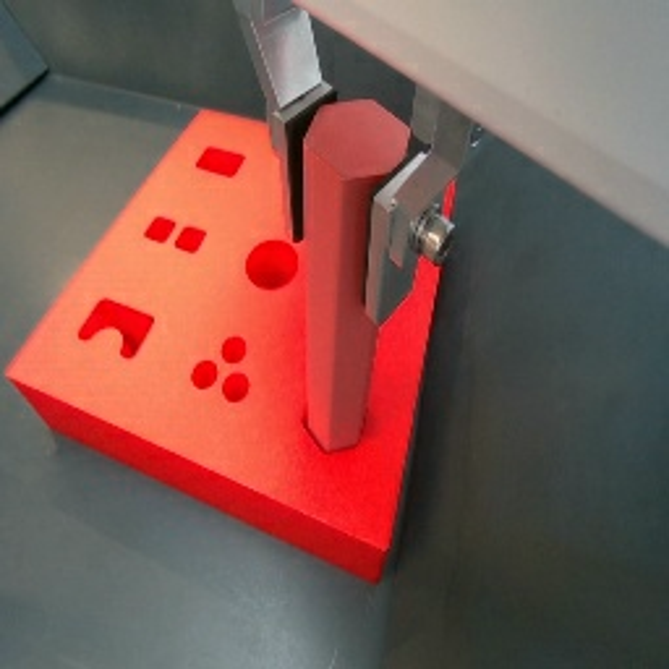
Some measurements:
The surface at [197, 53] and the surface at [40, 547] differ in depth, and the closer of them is the surface at [40, 547].
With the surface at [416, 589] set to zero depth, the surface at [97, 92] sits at ten inches.
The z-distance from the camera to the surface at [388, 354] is ten inches.
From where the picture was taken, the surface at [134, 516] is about ten inches away.
